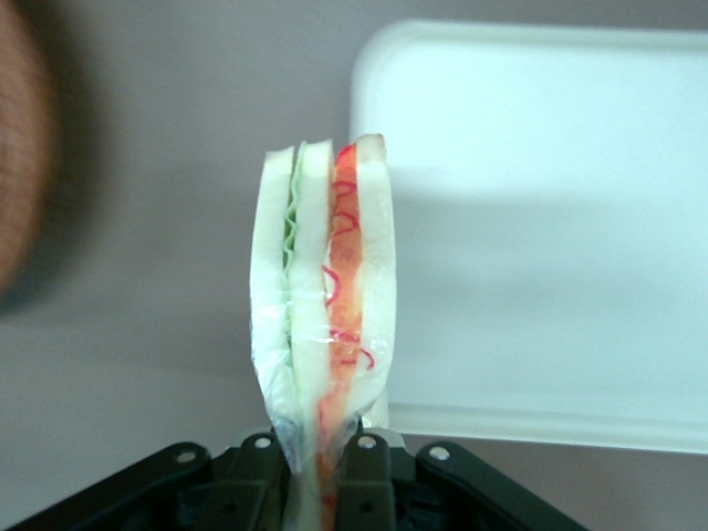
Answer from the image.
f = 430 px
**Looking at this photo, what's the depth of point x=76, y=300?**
0.306 m.

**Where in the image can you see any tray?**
x=542, y=221

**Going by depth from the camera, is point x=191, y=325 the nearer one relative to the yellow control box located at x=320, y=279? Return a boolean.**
I don't see a yellow control box.

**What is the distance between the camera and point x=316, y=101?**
0.256 m.

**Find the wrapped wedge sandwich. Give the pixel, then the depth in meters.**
x=326, y=300, 0.133 m

